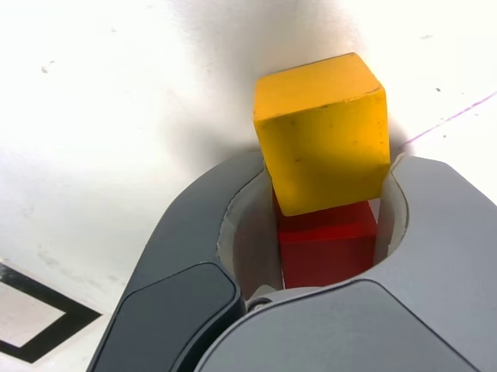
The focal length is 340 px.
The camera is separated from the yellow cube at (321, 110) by 4 in.
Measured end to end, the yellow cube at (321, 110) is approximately 2 in.
